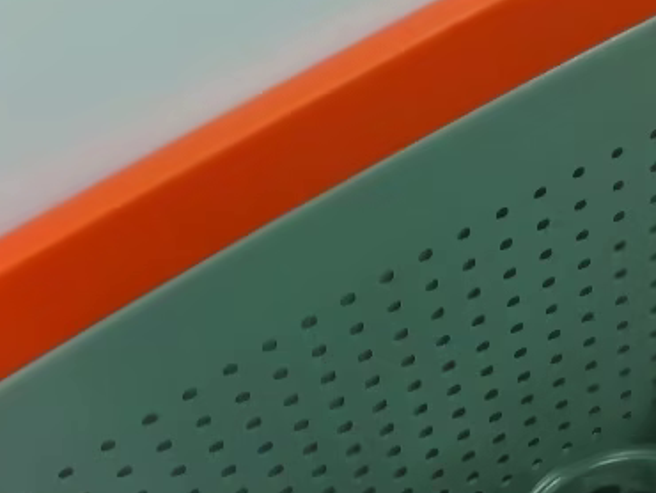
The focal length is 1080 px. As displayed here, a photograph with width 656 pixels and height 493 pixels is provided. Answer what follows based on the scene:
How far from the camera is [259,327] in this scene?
0.223 metres

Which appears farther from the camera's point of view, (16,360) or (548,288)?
(548,288)

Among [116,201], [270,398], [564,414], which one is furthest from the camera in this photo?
[564,414]

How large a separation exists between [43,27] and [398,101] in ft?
0.223

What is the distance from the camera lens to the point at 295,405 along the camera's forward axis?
0.242 meters

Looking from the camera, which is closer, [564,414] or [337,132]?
[337,132]

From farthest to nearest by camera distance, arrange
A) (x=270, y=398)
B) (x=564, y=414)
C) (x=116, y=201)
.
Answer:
(x=564, y=414)
(x=270, y=398)
(x=116, y=201)

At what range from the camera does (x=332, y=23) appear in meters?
0.209

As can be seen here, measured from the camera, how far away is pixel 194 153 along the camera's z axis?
0.199m

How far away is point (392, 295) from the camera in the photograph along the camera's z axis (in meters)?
0.239

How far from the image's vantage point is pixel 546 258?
10.15 inches

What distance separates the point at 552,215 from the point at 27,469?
128mm

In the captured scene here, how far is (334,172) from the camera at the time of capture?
21.2 cm

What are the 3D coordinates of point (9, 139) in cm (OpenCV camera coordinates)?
(-5.6, -1.9, 18.9)

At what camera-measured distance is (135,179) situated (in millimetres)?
197

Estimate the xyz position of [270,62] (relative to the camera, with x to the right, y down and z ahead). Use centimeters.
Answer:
(-1.1, -3.5, 20.6)

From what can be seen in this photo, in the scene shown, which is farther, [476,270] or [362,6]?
[476,270]

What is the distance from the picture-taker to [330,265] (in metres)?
0.224

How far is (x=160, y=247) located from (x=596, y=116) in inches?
3.97

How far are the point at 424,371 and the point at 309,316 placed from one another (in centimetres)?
4.3

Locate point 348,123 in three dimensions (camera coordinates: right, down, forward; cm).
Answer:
(0.4, -2.3, 20.7)

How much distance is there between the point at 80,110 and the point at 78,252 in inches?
1.00

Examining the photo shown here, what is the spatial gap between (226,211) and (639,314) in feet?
0.442
